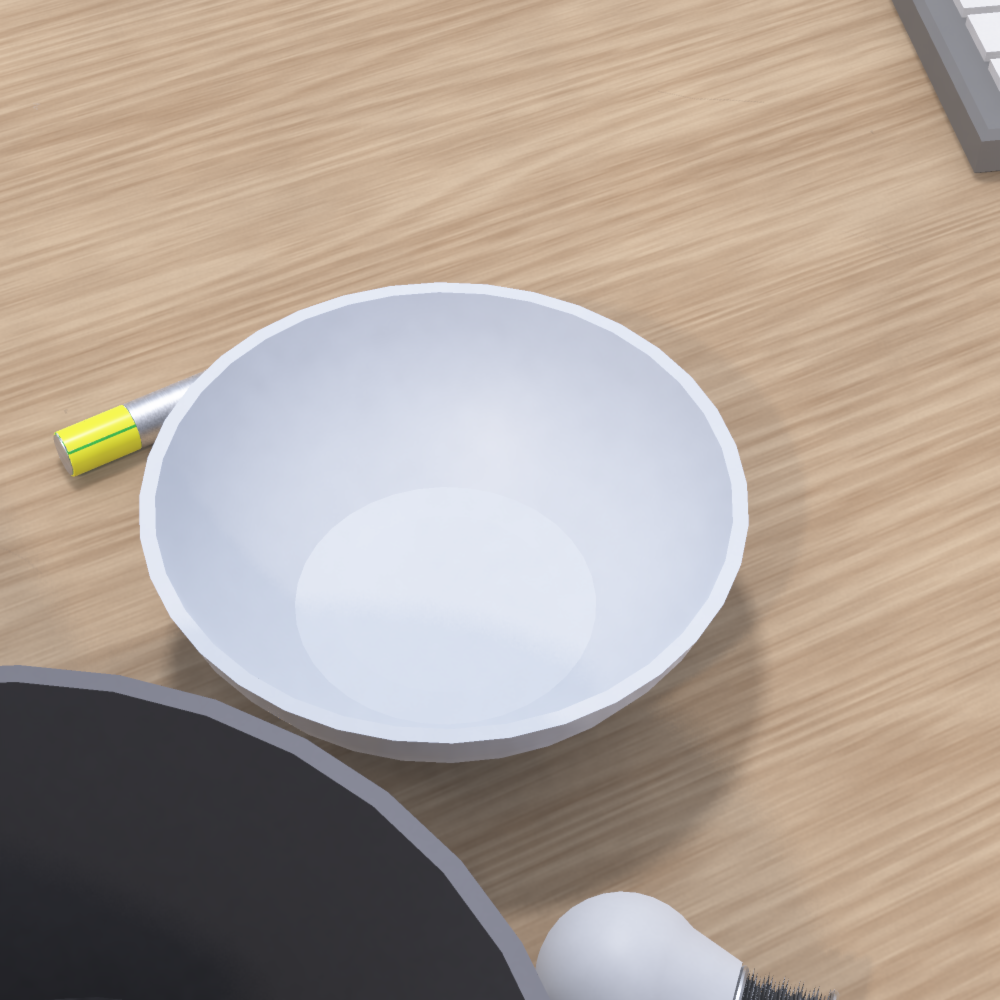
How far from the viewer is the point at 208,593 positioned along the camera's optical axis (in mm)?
401

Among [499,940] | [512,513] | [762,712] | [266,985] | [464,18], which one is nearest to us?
[499,940]

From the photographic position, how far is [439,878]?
10.92 inches

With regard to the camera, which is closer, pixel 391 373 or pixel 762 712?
pixel 762 712

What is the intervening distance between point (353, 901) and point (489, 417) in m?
0.158

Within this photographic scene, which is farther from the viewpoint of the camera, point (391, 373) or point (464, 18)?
point (464, 18)

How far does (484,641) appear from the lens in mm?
414

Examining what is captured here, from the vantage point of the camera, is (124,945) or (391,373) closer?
(124,945)

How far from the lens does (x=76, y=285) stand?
0.487 meters

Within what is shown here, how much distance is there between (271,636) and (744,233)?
0.554 feet

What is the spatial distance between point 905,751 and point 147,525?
15.4 centimetres

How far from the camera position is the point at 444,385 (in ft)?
1.445

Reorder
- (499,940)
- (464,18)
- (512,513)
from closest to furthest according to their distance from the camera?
(499,940) → (512,513) → (464,18)

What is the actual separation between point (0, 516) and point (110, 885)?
129 millimetres

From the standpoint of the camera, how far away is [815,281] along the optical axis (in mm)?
492

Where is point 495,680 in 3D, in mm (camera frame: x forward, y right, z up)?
(408, -1, -36)

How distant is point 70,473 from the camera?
17.53 inches

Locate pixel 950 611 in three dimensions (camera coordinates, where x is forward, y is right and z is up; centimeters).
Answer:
(42.6, 9.4, -2.3)

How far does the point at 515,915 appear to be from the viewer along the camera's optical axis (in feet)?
1.241

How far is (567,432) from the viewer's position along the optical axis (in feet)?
1.431

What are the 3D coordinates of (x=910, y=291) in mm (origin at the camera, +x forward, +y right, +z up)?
(490, 98, 50)

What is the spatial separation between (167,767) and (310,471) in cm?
13.7

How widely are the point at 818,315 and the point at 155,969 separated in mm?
226
